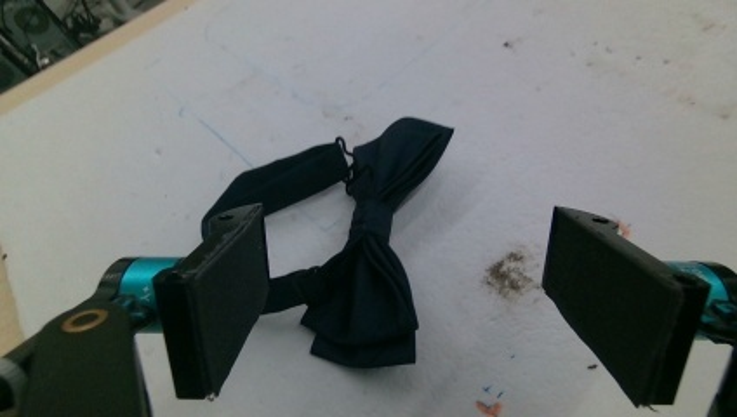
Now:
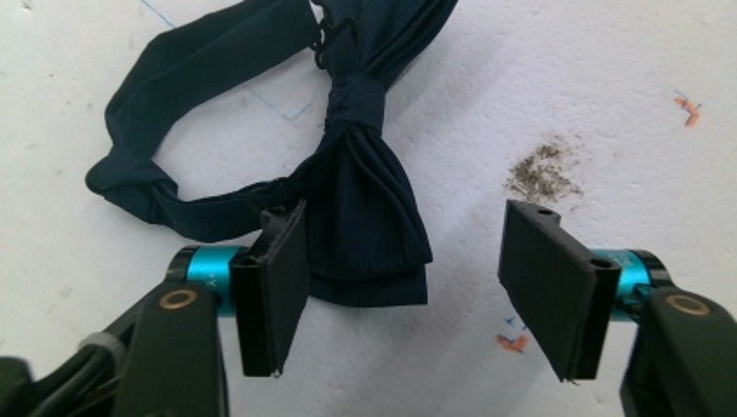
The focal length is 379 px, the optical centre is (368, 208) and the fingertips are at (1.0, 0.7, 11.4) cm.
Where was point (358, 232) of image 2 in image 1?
[367, 309]
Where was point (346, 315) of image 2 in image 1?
[357, 378]
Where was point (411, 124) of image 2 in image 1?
[412, 235]
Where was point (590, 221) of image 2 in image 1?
[549, 311]
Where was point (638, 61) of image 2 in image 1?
[581, 193]
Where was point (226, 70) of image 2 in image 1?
[285, 195]
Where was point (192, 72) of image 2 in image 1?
[261, 196]
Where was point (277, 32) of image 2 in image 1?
[321, 171]
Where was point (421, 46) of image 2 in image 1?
[418, 181]
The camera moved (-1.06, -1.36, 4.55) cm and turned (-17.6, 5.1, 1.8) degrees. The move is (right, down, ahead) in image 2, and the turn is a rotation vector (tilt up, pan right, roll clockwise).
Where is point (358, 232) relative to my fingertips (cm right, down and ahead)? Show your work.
Match in image 1: (367, 309)
Lens distortion: small
With the camera's turn undone = (367, 309) rotated by (17.6, -5.1, -1.8) degrees = (335, 191)
Shift in y = 191 - 232 = -41 px
Pixels from centre = 191 - 208 = -17 px
Depth = (focal length * move down - pixels from centre * move ahead) / shift = (379 * (-1.36) - (-17) * 4.55) / (-41) = (-515.44 - (-77.35)) / (-41) = -438.09 / (-41) = 10.7 cm
Right of the camera = (x - centre x) * depth / focal length = (358 - 368) * 10.7 / 379 = -0.3 cm
Down from the camera = (y - centre y) * depth / focal length = (232 - 208) * 10.7 / 379 = 0.7 cm
From the fingertips = (right, down, depth) - fingertips = (-0.3, 0.7, 10.7) - (1.0, 0.7, 11.4) = (-1.3, 0.0, -0.7) cm
Between the fingers? yes
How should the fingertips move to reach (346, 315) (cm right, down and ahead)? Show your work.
Match in image 1: (357, 378)
Lens distortion: small
With the camera's turn undone = (357, 378) rotated by (17.6, -5.1, -1.8) degrees = (328, 253)
Shift in y = 253 - 315 = -62 px
Pixels from centre = 253 - 208 = 45 px
Depth = (focal length * move down - pixels from centre * move ahead) / shift = (379 * (-1.36) - 45 * 4.55) / (-62) = (-515.44 - 204.75) / (-62) = -720.19 / (-62) = 11.6 cm
Right of the camera = (x - centre x) * depth / focal length = (346 - 368) * 11.6 / 379 = -0.7 cm
Down from the camera = (y - centre y) * depth / focal length = (315 - 208) * 11.6 / 379 = 3.3 cm
From the fingertips = (right, down, depth) - fingertips = (-0.7, 3.3, 11.6) - (1.0, 0.7, 11.4) = (-1.7, 2.6, 0.2) cm
Between the fingers? no
